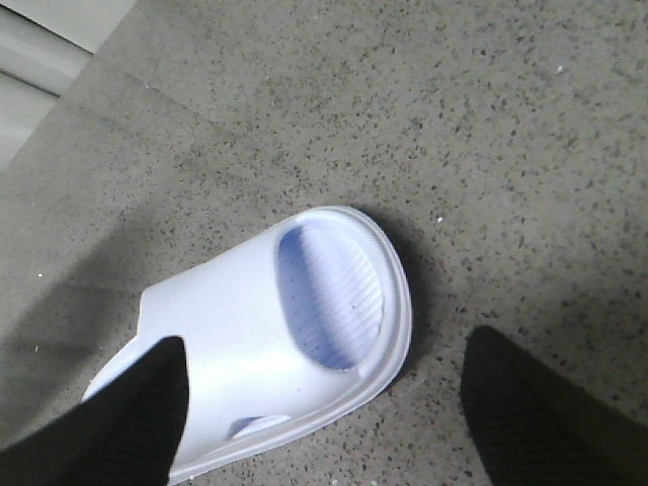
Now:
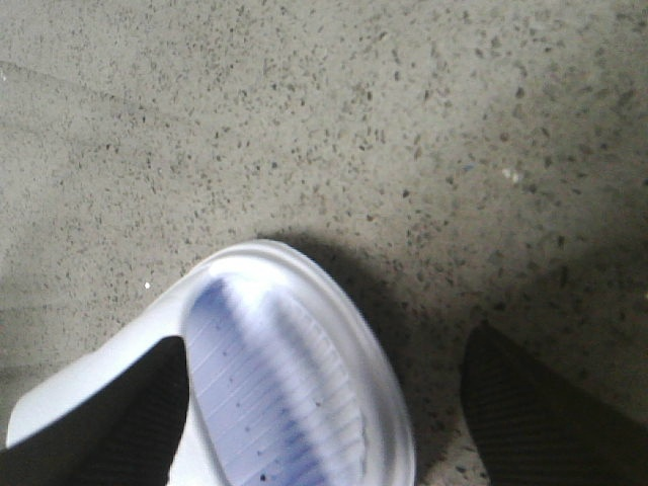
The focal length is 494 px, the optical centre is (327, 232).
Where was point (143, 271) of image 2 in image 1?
[235, 230]
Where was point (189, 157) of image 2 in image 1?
[287, 154]
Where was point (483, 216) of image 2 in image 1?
[479, 203]
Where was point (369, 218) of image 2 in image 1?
[407, 201]
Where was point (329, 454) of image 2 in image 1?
[356, 335]
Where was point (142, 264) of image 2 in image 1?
[235, 225]
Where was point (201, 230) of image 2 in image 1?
[286, 204]
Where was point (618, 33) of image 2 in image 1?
[573, 105]
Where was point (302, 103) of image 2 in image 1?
[375, 126]
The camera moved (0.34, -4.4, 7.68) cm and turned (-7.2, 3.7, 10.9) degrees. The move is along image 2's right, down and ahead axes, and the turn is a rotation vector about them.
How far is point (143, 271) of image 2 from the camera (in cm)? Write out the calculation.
In image 1: (235, 230)
Lens distortion: small
Without the rotation = (235, 230) rotated by (7.2, -3.7, -10.9) degrees = (196, 188)
Parallax in y = 188 - 271 = -83 px
Pixels from centre = 188 - 232 = -44 px
Depth = (focal length * move down - pixels from centre * move ahead) / parallax = (494 * (-4.4) - (-44) * 7.68) / (-83) = (-2173.6 - (-337.92)) / (-83) = -1835.68 / (-83) = 22.1 cm
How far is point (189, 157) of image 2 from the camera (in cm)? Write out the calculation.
In image 1: (287, 154)
Lens distortion: small
Without the rotation = (287, 154) rotated by (7.2, -3.7, -10.9) degrees = (233, 101)
Parallax in y = 101 - 157 = -56 px
Pixels from centre = 101 - 232 = -131 px
Depth = (focal length * move down - pixels from centre * move ahead) / parallax = (494 * (-4.4) - (-131) * 7.68) / (-56) = (-2173.6 - (-1006.08)) / (-56) = -1167.52 / (-56) = 20.8 cm
